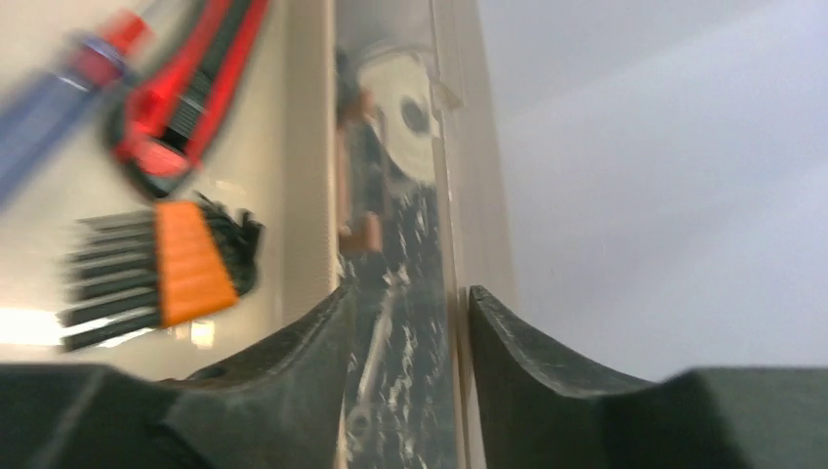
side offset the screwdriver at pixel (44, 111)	Left by 7.3 in.
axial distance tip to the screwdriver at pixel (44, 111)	4.4 in.
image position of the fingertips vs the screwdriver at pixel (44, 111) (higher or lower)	Lower.
